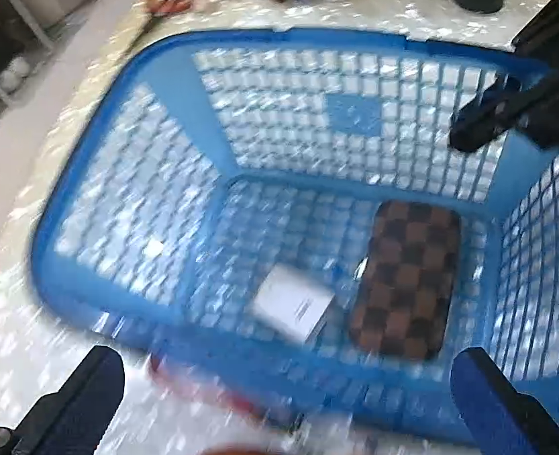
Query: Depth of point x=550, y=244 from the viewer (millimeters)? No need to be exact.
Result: 181 millimetres
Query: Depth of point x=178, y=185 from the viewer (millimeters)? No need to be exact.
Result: 292 millimetres
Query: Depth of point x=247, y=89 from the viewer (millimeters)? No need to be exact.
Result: 262 millimetres
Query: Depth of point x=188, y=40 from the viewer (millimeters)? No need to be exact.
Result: 234 millimetres
